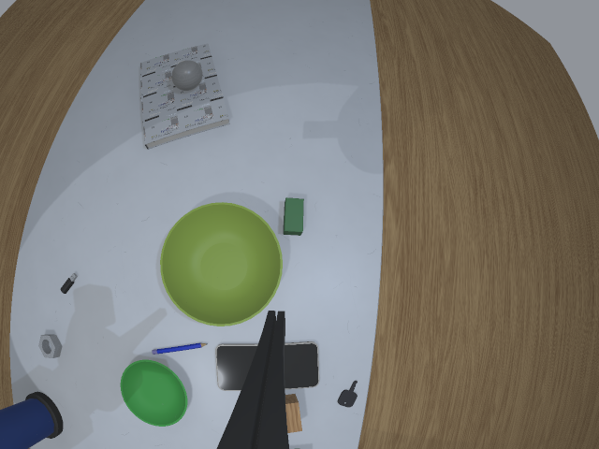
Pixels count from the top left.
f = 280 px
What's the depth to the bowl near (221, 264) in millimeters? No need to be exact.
382

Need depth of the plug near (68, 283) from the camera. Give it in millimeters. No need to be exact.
326

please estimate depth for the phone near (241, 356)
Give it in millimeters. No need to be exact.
349

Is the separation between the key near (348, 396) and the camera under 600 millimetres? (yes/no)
yes

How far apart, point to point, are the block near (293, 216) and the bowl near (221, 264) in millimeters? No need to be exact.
125

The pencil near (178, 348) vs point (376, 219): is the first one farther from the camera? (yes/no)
no

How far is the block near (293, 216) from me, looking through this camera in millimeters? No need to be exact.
394

